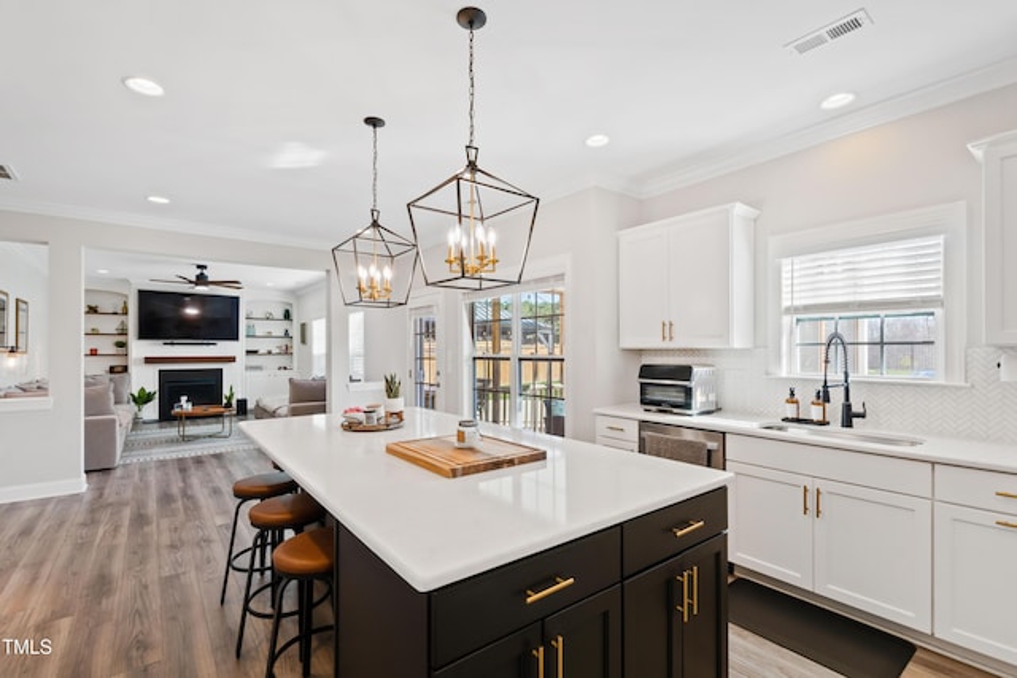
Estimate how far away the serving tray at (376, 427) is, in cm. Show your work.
Edges: (340, 425), (402, 427)
Real span ≈ 34.2 cm
Span in pixels = sqrt((402 - 340)^2 + (427 - 425)^2) = 62 px
Focal length ≈ 490 px
Depth = focal length * real span / span in pixels = 490 * 34.2 / 62 = 270.3 cm
